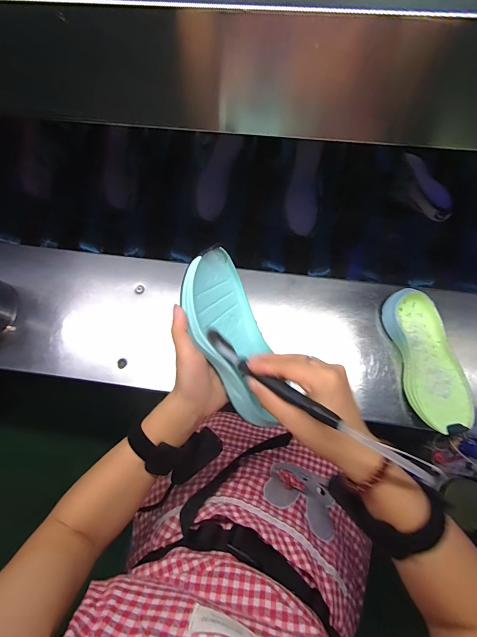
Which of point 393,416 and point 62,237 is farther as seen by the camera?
point 62,237

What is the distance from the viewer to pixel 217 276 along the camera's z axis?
1.216 feet

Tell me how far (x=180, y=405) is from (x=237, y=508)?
156mm

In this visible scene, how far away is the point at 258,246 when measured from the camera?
2.258 ft

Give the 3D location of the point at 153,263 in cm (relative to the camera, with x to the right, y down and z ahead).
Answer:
(-15.8, -10.3, 61.5)

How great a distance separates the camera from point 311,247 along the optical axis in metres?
0.68

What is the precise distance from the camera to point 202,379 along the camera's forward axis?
33.5 cm

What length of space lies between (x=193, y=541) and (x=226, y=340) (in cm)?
22.4

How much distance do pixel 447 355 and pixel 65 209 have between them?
2.555 feet

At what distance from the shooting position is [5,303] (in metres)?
0.61

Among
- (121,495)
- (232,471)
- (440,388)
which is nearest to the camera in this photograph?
(121,495)

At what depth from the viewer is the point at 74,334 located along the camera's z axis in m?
0.60

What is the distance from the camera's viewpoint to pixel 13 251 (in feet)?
2.23

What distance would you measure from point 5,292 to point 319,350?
1.923 feet

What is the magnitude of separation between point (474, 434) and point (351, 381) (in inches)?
8.05

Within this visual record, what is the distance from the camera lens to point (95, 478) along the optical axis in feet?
1.14

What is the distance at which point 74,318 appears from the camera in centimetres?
60.8

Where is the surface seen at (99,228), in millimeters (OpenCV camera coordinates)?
(-293, -191, 699)

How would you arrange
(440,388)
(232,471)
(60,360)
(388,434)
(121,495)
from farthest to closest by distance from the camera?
1. (388,434)
2. (60,360)
3. (440,388)
4. (232,471)
5. (121,495)

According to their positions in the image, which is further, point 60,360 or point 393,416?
point 60,360

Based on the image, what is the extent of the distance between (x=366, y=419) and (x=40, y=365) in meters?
0.57

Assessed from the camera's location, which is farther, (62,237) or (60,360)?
(62,237)

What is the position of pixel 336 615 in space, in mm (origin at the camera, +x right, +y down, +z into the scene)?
(107, 323, 352)
